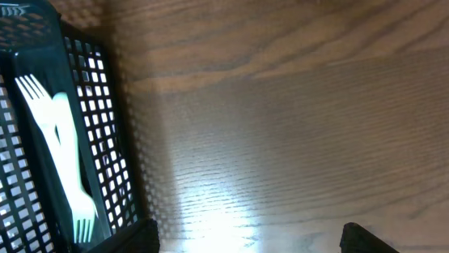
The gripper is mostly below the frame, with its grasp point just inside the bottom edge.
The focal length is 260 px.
<question>how far to the black basket @ (40, 48) from gripper tips in each direction</question>
<answer>left by 8.3 in, up by 2.0 in, forward by 8.2 in</answer>
<question>From the jaws, how far left or right is the fork @ (51, 112)?</question>
<answer>left by 8.2 in</answer>
<question>How far should I advance the hand so its fingertips are level with the fork @ (51, 112)?</question>
<answer>7.4 in</answer>
